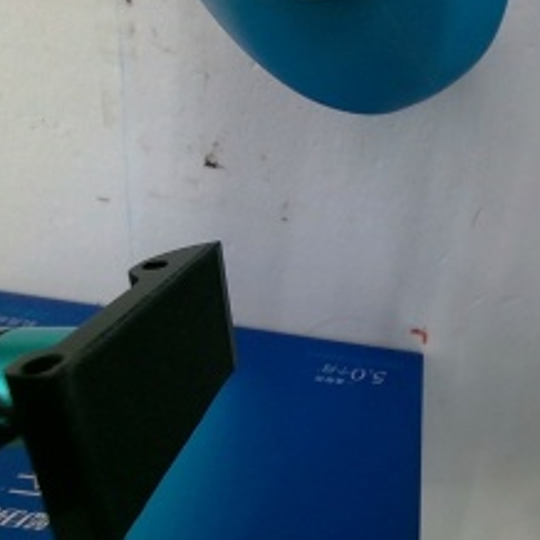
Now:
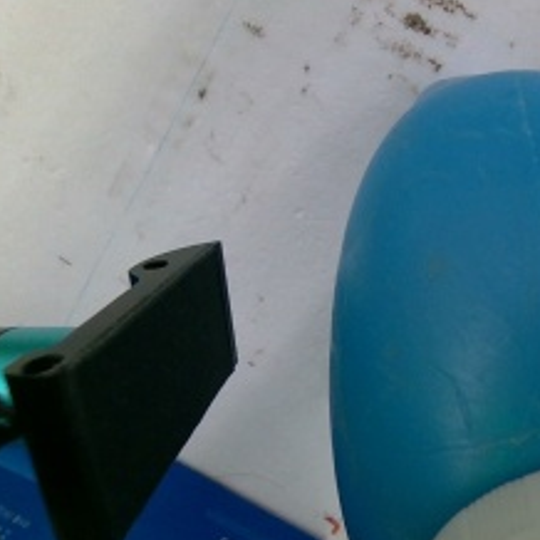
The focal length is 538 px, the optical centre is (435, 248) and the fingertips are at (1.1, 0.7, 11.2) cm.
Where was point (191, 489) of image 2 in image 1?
[284, 345]
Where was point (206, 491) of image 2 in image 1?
[298, 343]
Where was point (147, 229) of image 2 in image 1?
[148, 140]
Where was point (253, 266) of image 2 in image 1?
[243, 130]
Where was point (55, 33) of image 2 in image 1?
out of view
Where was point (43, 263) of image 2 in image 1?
[89, 209]
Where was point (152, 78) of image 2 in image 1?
[85, 5]
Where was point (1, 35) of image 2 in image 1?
out of view
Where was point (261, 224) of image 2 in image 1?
[231, 90]
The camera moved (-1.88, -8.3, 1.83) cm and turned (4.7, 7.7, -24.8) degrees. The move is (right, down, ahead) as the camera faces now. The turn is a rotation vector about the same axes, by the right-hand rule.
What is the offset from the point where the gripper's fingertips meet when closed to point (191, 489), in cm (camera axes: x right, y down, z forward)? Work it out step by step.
Same point in image 1: (284, 345)
Lens distortion: small
Corrected for the turn = (284, 345) rotated by (-4.7, -7.7, 24.8) degrees = (163, 303)
Shift in y = 303 - 489 = -186 px
Pixels from centre = 303 - 248 = 55 px
Depth = (focal length · move down - pixels from centre · move ahead) / shift = (538 · (-8.3) - 55 · 1.83) / (-186) = (-4465.4 - 100.65) / (-186) = -4566.05 / (-186) = 24.5 cm
Right of the camera ≈ -11.3 cm
Down from the camera ≈ 11.1 cm
Offset = (right, down, depth) - fingertips = (-11.3, 11.1, 24.5) - (1.1, 0.7, 11.2) = (-12.4, 10.4, 13.3) cm
Between the fingers? no
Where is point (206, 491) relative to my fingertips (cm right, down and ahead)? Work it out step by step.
Same point in image 1: (298, 343)
Lens distortion: small
Corrected for the turn = (298, 343) rotated by (-4.7, -7.7, 24.8) degrees = (178, 307)
Shift in y = 307 - 491 = -184 px
Pixels from centre = 307 - 248 = 59 px
Depth = (focal length · move down - pixels from centre · move ahead) / shift = (538 · (-8.3) - 59 · 1.83) / (-184) = (-4465.4 - 107.97) / (-184) = -4573.37 / (-184) = 24.9 cm
Right of the camera ≈ -10.7 cm
Down from the camera ≈ 11.4 cm
Offset = (right, down, depth) - fingertips = (-10.7, 11.4, 24.9) - (1.1, 0.7, 11.2) = (-11.8, 10.7, 13.7) cm
Between the fingers? no
